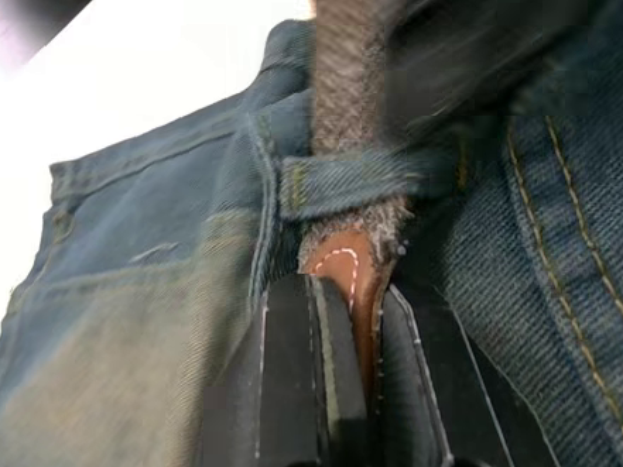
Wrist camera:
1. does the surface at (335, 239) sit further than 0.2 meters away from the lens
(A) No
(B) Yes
A
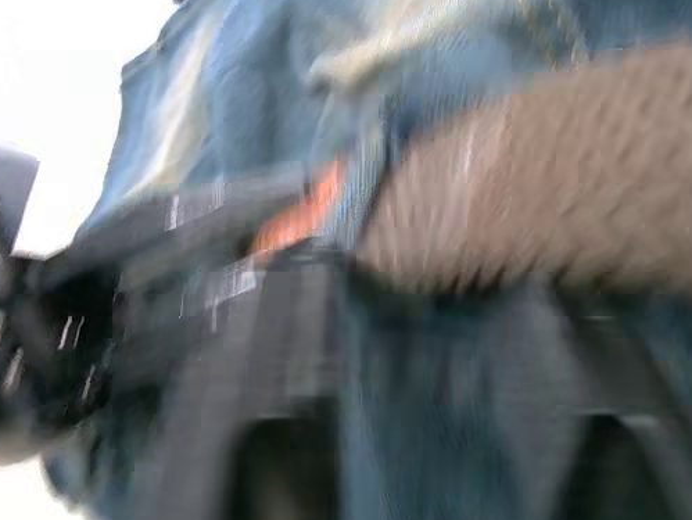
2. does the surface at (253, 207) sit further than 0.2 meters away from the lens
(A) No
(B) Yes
A
